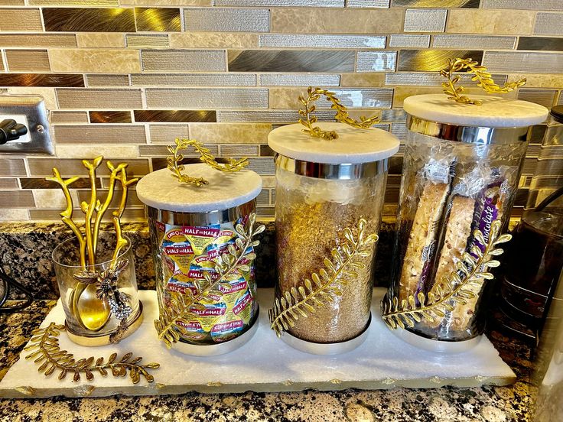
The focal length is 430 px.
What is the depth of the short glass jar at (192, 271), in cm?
56.2
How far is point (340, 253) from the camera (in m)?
0.56
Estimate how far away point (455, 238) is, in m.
0.56
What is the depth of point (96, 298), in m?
0.62
